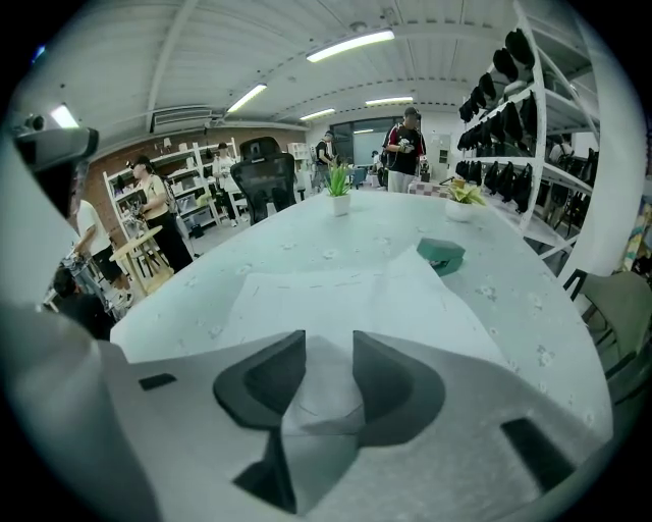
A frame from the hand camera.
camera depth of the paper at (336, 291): 156 mm
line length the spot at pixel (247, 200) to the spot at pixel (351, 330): 1447 mm
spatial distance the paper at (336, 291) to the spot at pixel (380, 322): 55 mm
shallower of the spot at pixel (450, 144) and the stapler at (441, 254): The stapler at (441, 254)
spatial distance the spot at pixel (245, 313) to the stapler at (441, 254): 211 mm
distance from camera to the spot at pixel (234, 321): 130 mm
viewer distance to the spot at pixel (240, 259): 230 mm
